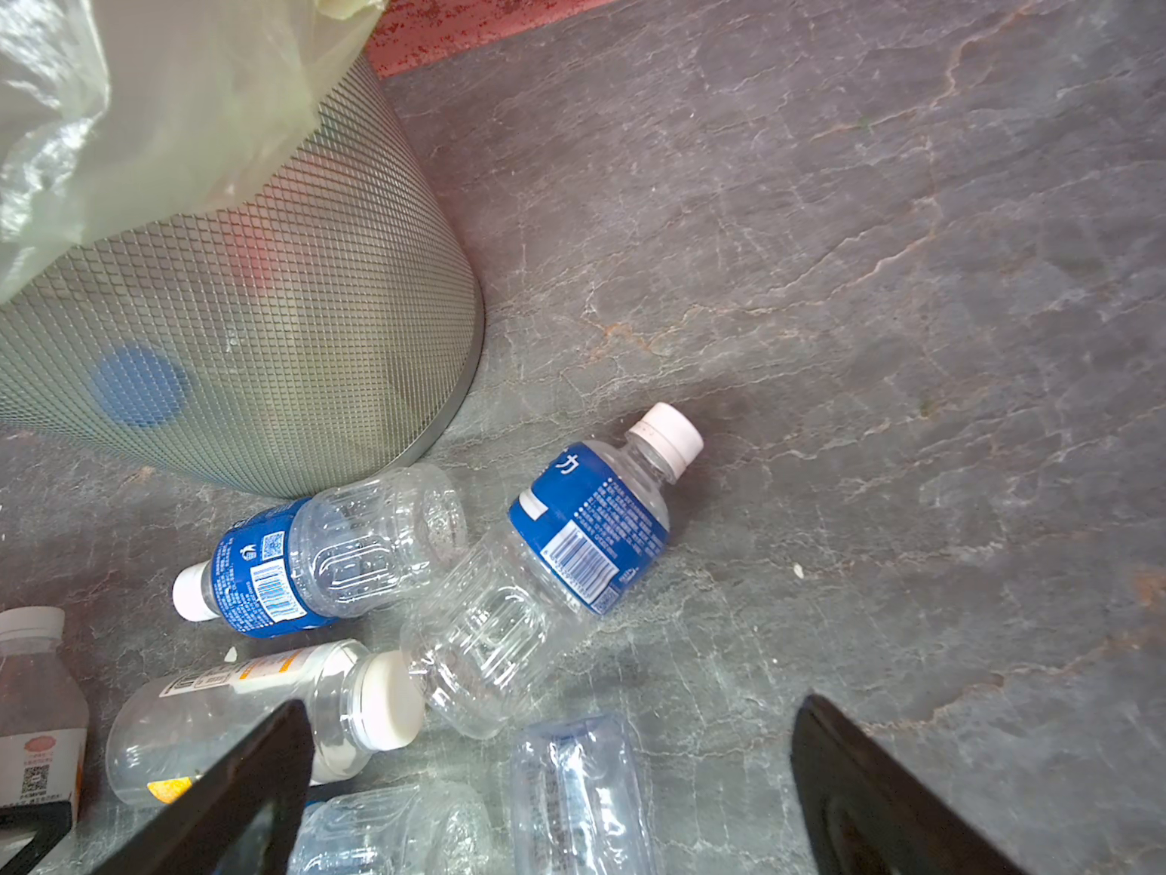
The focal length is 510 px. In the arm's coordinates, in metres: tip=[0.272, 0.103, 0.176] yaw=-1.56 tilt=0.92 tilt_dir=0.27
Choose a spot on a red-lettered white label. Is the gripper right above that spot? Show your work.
Red-lettered white label: at (4, 744)
Going straight down, the gripper lands at: (651, 698)
Offset right in the picture ~ -0.373 m
Offset up in the picture ~ -0.023 m
Picture right, in the arm's axes = (cos(yaw), sin(yaw)) = (cos(-1.56), sin(-1.56)) = (0.011, -1.000)
Picture up, in the arm's axes = (-sin(yaw), cos(yaw)) = (1.000, 0.011)
Move = offset right * picture right + offset up * picture up = -0.373 * (0.011, -1.000) + (-0.023) * (1.000, 0.011) = (-0.027, 0.373) m
Target = tip + move = (0.272, 0.103) + (-0.027, 0.373) = (0.245, 0.476) m
Length of the move = sqrt((-0.027)**2 + 0.373**2) = 0.374 m
Lined up (within 0.02 m)? 0.374 >= 0.02, so no
